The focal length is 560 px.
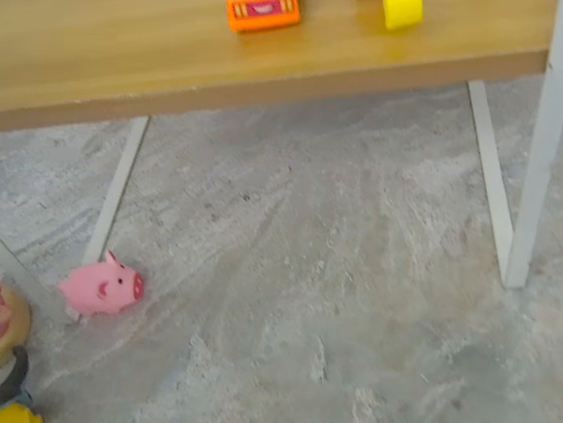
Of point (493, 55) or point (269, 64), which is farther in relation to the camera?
point (269, 64)

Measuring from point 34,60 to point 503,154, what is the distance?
29.2 cm

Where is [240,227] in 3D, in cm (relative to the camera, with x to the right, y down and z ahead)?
(-2.7, 1.1, 39.7)

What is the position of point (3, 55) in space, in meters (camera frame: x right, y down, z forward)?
(-0.127, -0.067, 0.277)

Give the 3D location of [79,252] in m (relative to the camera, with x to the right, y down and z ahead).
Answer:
(-0.143, 0.028, 0.419)

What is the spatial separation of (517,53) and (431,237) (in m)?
0.168

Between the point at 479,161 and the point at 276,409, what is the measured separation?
21.1 centimetres

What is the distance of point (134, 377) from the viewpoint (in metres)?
0.344

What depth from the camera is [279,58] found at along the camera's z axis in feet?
0.755

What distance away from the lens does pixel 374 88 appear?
22.0cm

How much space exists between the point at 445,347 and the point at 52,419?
232 millimetres

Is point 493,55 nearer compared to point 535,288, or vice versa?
point 493,55

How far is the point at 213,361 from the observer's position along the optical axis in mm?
337

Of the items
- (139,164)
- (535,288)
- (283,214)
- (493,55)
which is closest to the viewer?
(493,55)

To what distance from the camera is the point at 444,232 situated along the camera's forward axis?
35.4 centimetres

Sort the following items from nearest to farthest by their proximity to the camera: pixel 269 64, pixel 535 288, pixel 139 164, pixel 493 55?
pixel 493 55 → pixel 269 64 → pixel 535 288 → pixel 139 164

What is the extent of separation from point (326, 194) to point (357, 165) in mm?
32

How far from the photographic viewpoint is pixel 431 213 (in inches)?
14.42

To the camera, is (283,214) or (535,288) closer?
(535,288)

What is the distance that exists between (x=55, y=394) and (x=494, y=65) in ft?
0.992

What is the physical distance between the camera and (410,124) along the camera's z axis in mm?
422

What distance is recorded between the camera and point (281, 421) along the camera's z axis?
0.996ft

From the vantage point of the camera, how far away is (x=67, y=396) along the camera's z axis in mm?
346
